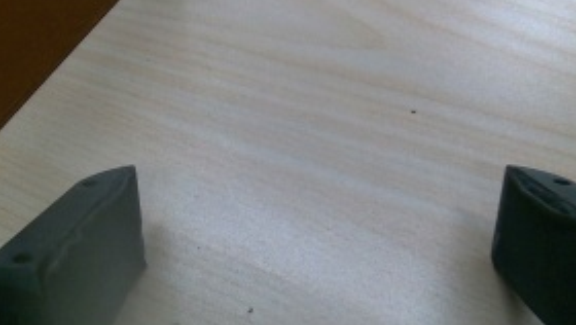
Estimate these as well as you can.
> Give the 3D distance separating pixel (377, 48) and pixel (73, 46). [centimeters] Roughly is fine. Say it as you would aloud.
nine centimetres
> Which is closest to the camera between pixel (73, 46) and pixel (229, 282)?
pixel (229, 282)
> Report the depth value at pixel (383, 254). [centimeters] Roughly is fine. Say it as you would aloud.
ten centimetres
> Quick one: depth of pixel (134, 95), in centimeters? Roughly is fine. Say it as you would aloud.
twelve centimetres
> Who is nearer to the camera, pixel (546, 44) or pixel (91, 241)?
pixel (91, 241)
> Has pixel (377, 48) got more than 20 centimetres of space between it and the camera? Write 1 for yes and 0 for no.
0
